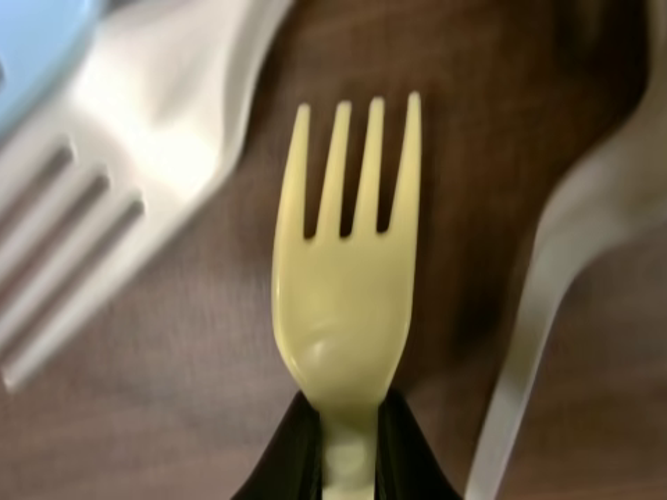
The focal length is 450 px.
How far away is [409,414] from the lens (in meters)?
0.079

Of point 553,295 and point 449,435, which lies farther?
point 449,435

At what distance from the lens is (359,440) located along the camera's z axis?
8.5cm

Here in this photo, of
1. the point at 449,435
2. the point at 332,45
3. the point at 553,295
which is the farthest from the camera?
the point at 449,435

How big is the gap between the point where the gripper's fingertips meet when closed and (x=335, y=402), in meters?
0.014

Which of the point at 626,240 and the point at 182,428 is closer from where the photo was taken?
the point at 626,240

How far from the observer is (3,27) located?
6.7 cm

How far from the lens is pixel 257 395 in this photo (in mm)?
103

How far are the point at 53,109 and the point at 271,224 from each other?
0.126 feet

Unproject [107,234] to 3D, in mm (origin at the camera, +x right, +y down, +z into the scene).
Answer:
(-41, -3, 84)

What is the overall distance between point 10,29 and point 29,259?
1.61 inches

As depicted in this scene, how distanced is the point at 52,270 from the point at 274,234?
44mm

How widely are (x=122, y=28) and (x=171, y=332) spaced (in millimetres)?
57

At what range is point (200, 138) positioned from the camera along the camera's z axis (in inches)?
2.82

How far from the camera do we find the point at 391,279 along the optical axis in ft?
0.250

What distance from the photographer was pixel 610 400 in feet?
0.330

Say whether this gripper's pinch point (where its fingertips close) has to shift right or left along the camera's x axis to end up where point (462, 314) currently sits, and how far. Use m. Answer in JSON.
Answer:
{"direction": "right", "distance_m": 0.023}

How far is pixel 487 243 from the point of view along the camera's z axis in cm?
8.2

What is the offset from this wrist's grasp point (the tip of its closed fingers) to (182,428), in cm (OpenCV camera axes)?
(-3.9, 0.9, 1.4)

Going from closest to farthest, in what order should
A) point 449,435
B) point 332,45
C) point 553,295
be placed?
point 332,45
point 553,295
point 449,435

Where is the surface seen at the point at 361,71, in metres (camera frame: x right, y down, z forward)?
(0.004, -0.027, 0.067)

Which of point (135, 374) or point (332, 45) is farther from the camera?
point (135, 374)

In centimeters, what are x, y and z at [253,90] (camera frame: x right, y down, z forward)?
(-1.2, -2.4, 6.9)

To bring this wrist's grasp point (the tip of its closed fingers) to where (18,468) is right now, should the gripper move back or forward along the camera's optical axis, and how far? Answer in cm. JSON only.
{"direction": "forward", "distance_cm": 2.3}

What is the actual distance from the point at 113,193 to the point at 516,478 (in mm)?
116

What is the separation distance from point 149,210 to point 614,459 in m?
0.123

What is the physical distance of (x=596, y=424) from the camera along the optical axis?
0.104m
